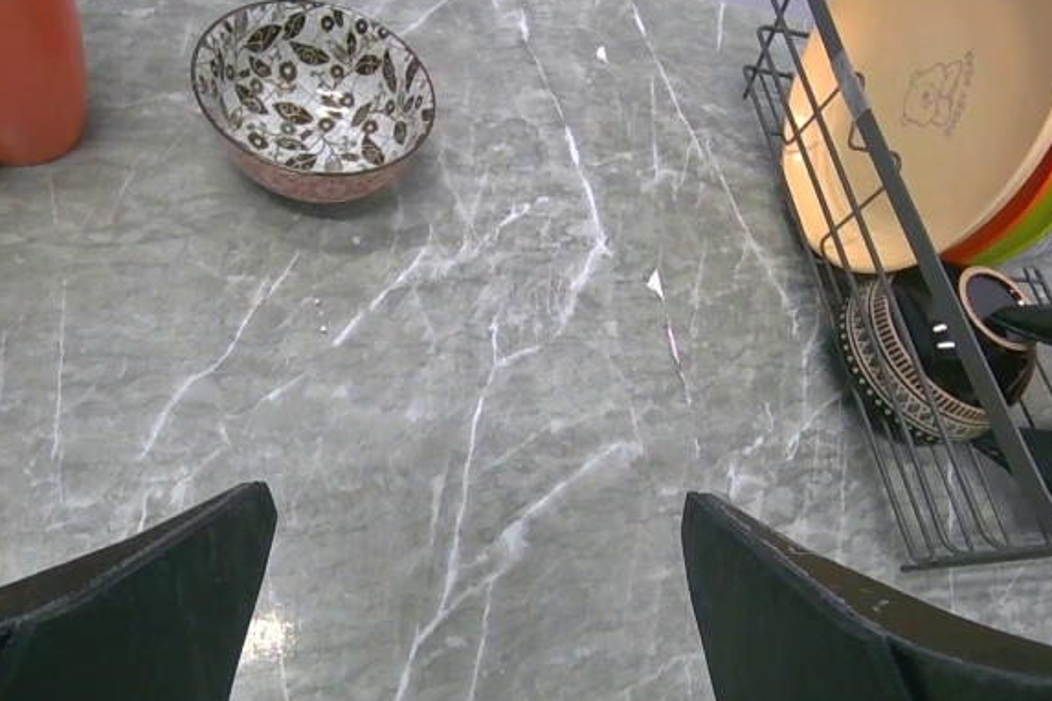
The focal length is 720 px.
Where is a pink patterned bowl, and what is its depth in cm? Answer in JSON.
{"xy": [316, 101], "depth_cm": 40.0}
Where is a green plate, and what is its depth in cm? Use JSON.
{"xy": [1040, 217], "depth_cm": 40.8}
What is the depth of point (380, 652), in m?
0.307
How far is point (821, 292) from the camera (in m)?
0.469
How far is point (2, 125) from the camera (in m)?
0.323
